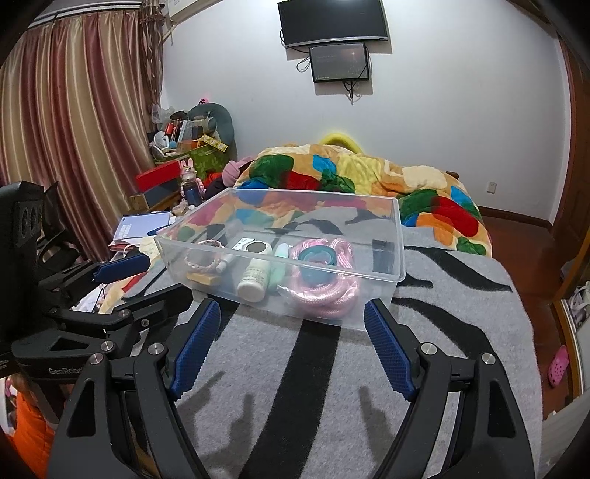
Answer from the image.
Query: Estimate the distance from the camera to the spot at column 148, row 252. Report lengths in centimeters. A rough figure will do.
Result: 72 cm
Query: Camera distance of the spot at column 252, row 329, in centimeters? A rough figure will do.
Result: 21 cm
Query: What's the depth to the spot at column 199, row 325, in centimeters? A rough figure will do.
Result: 9 cm
